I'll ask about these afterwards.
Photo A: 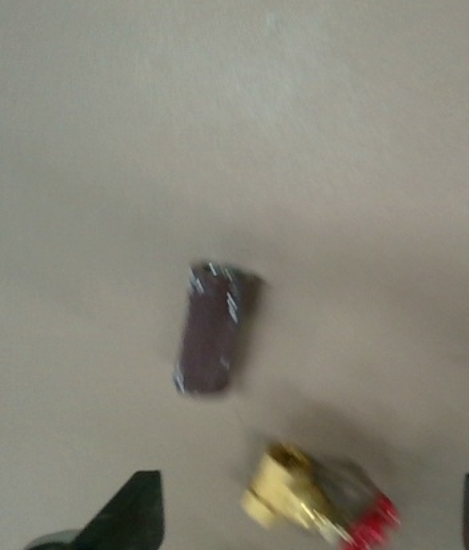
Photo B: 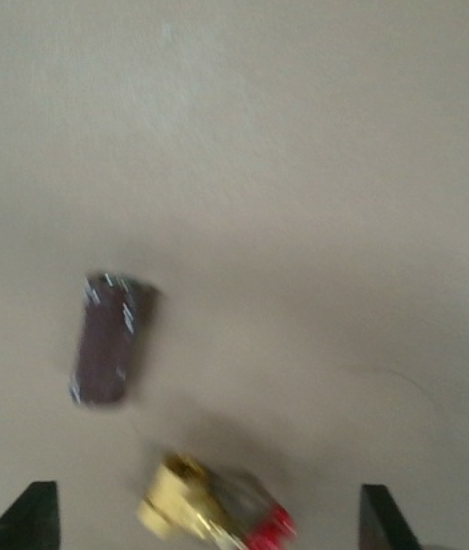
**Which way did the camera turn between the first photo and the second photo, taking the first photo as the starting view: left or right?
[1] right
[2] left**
1

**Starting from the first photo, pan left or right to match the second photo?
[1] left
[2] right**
2

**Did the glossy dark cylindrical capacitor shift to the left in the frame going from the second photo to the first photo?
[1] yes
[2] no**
2

